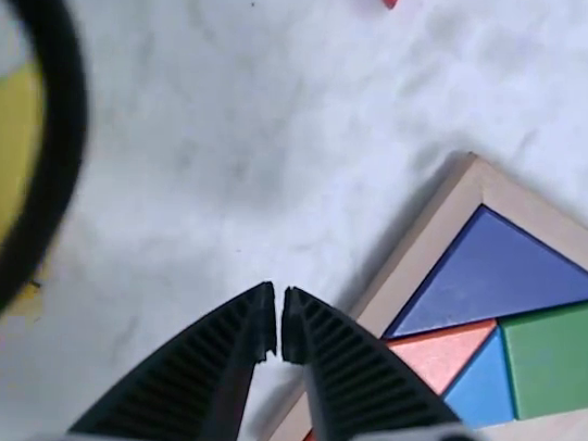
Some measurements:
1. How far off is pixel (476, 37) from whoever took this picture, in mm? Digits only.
134
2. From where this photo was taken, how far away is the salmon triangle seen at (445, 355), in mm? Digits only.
148
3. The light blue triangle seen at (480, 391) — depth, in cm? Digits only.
15
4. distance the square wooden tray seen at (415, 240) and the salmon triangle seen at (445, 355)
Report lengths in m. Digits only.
0.04
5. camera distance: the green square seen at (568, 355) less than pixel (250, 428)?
Yes
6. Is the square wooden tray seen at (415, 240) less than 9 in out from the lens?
Yes
